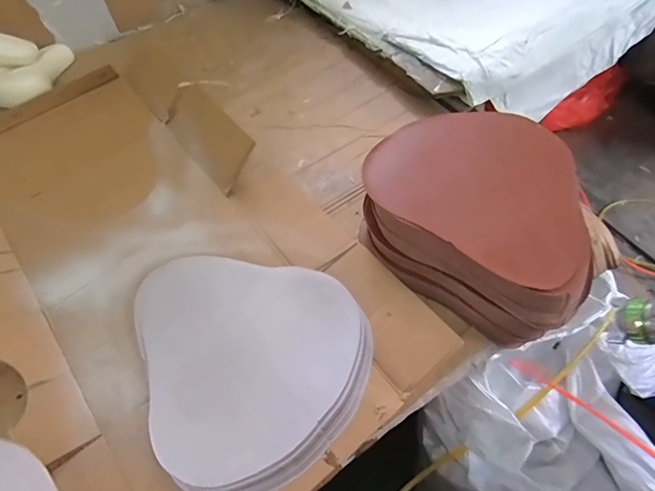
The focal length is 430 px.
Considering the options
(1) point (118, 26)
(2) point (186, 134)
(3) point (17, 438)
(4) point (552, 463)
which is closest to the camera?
(3) point (17, 438)

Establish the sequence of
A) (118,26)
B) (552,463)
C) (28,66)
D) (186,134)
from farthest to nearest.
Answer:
(118,26) > (28,66) > (186,134) > (552,463)

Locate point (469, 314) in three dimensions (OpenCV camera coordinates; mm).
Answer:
(221, 108, 664)

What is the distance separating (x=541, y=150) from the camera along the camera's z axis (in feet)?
2.243

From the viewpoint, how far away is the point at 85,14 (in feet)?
3.457

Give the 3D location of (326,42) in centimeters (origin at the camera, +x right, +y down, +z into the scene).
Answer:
(-0.3, -49.6, 104.3)

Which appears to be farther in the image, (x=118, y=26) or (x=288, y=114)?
(x=118, y=26)

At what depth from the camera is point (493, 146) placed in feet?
2.272

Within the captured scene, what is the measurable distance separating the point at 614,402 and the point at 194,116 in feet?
3.192

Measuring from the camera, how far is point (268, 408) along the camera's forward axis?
591mm

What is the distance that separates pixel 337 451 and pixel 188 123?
667mm

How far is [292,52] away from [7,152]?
65.5cm

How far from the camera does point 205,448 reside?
21.92 inches

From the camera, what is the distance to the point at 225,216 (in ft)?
2.573

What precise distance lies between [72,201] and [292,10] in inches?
28.69

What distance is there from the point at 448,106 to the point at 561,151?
297 mm

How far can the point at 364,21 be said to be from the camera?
38.79 inches

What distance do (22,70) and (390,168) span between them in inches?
34.33

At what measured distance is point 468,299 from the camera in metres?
0.651

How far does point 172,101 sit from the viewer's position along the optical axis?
919 millimetres

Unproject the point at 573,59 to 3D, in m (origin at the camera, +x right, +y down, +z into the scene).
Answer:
(0.547, -0.414, 0.949)

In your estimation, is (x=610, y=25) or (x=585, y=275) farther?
(x=610, y=25)

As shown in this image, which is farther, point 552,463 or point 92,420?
point 552,463
